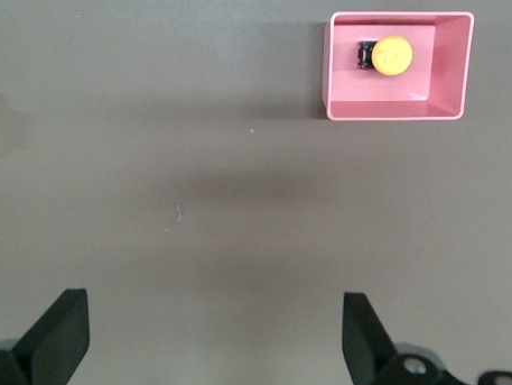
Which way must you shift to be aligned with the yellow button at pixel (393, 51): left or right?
right

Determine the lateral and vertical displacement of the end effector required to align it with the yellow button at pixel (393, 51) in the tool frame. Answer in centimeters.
15.6 cm to the right, then 12.1 cm up

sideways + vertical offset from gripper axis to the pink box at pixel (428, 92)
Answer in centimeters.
23.0 cm to the right, then 8.1 cm up

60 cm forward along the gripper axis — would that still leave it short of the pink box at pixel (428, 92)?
no

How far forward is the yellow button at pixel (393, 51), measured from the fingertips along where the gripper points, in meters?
roughly 0.274 m

